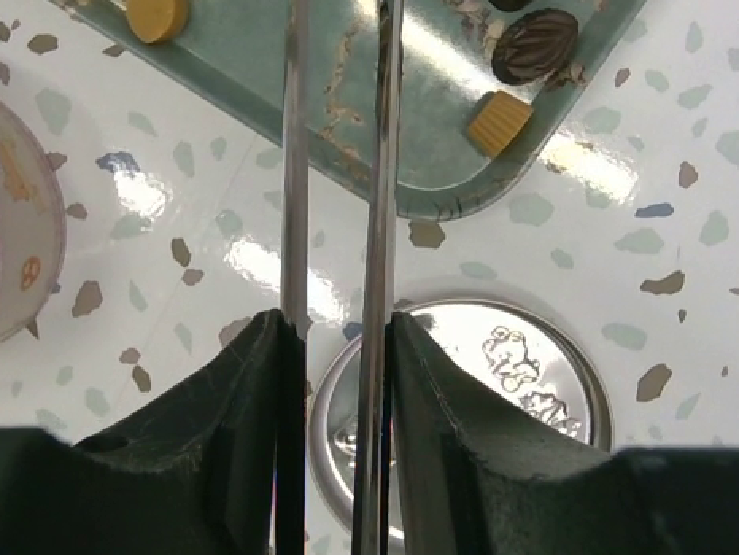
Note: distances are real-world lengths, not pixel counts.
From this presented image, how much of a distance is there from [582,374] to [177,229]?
0.197 m

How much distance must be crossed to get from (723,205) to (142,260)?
26.1cm

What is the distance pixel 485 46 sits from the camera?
10.10 inches

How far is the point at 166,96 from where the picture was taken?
267 millimetres

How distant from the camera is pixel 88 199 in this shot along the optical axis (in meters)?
0.279

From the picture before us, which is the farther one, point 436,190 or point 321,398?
point 321,398

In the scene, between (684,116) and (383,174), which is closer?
(383,174)

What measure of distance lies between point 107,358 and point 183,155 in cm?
10.6

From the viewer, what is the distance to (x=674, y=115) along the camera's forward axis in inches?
10.52

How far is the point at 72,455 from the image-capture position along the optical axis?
1.46 inches

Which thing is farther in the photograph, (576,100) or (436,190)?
(436,190)

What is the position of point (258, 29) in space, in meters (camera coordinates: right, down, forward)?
(-0.047, -0.104, 0.255)

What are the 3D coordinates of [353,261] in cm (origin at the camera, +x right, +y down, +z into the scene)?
(-0.7, -0.7, 28.4)

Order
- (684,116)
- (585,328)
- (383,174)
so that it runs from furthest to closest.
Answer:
1. (585,328)
2. (684,116)
3. (383,174)

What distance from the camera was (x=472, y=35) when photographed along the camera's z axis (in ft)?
0.837

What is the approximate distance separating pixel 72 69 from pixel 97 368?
0.140 metres

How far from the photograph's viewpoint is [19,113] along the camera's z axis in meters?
0.270

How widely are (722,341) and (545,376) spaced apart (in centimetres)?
8.1

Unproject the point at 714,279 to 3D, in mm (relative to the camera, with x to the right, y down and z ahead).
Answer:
(154, 0, 284)

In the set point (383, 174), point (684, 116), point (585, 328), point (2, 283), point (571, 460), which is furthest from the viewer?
point (585, 328)

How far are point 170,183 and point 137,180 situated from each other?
15 mm

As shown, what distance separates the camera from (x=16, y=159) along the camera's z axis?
0.251 m

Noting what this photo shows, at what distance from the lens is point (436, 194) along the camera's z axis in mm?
269
